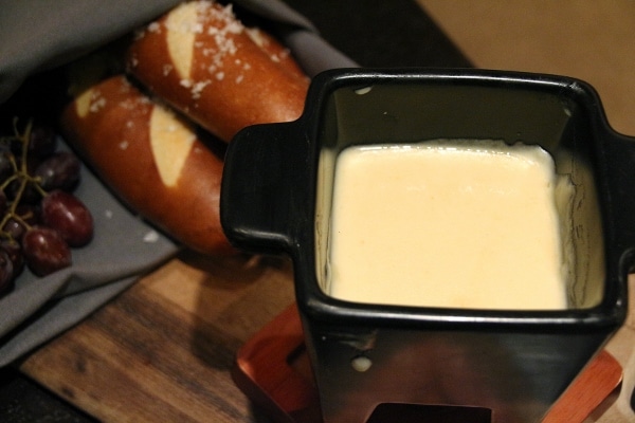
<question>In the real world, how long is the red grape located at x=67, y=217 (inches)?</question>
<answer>about 0.9 in</answer>
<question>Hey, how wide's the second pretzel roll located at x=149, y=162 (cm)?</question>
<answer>about 3.9 cm</answer>
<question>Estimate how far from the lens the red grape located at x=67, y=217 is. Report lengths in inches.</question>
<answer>about 17.3 in</answer>
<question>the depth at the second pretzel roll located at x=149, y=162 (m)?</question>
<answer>about 0.448 m</answer>
